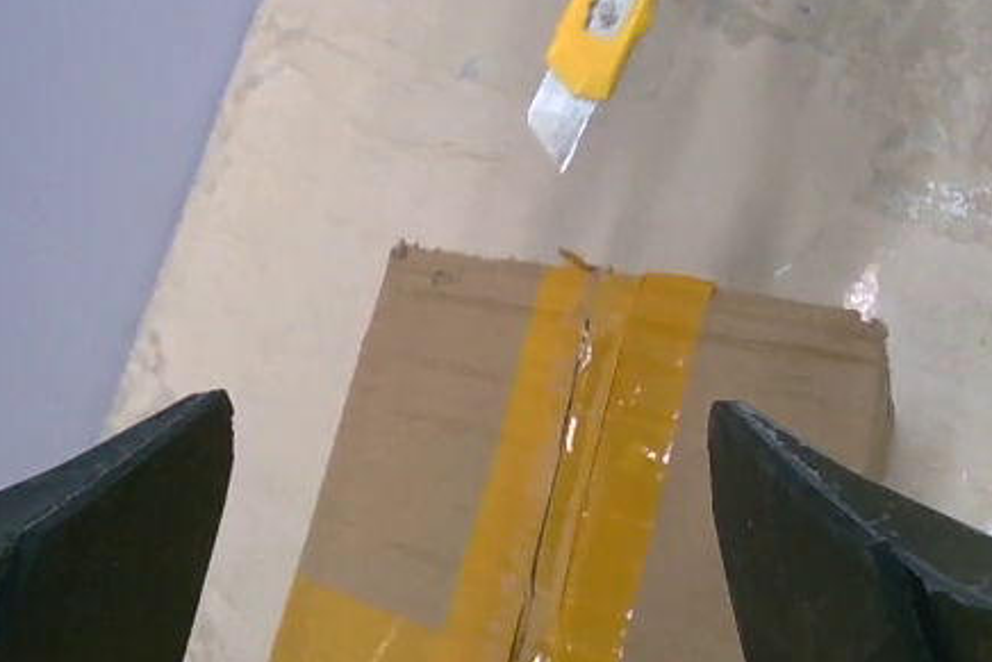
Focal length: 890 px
[request] Relative to my gripper, is the yellow utility knife at pixel (608, 14) on the left or the right?
[reply] Right
[request] How big is the gap between the gripper tips and the box at pixel (508, 633)? (Unit: cm) Round it. Spell it out.
[reply] Eleven centimetres
[request] Would a 8 centimetres advance of the TCP along its approach vector fall short of the yellow utility knife at pixel (608, 14)? (Y/N)
[reply] Y
